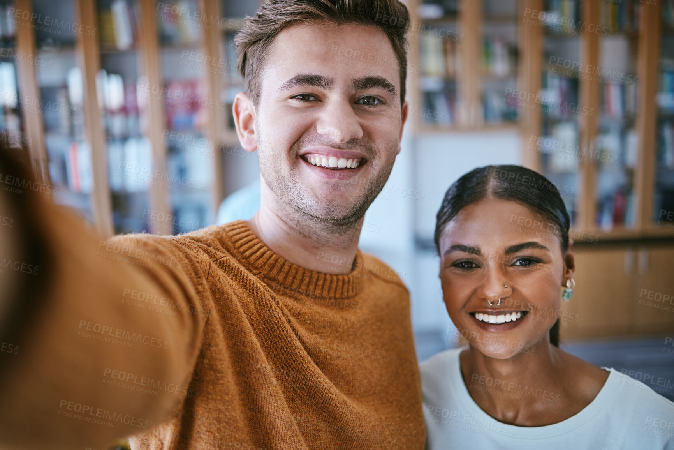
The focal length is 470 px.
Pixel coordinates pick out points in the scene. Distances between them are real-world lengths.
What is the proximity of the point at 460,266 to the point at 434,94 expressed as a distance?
3.27 meters

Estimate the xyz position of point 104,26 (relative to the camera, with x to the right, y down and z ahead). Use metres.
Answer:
(-1.87, -1.60, 3.77)

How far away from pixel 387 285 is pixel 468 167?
11.1ft

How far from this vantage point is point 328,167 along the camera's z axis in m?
0.99

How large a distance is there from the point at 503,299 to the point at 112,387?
0.71 metres

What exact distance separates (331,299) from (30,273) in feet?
2.25

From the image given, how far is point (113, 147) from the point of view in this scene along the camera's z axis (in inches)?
153

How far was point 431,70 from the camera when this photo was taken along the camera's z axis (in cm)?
391

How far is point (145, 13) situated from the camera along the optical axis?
3.73 meters

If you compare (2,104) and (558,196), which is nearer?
(558,196)

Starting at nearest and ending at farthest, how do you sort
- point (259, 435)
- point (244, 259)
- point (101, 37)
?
point (259, 435), point (244, 259), point (101, 37)

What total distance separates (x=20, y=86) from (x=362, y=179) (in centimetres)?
398

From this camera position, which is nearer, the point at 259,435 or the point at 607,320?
the point at 259,435

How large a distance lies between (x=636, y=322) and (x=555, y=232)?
3.74 meters

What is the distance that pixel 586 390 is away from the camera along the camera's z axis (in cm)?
89

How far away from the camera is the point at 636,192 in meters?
4.06

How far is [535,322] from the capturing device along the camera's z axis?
3.03ft

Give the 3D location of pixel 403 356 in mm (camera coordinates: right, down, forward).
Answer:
(155, 306, 1091)

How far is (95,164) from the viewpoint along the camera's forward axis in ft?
12.7

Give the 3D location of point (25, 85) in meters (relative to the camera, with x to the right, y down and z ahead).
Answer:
(-2.52, -1.13, 3.80)

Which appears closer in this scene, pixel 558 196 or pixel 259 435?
pixel 259 435

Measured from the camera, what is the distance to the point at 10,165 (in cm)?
31

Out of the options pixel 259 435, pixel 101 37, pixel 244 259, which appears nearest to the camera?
pixel 259 435
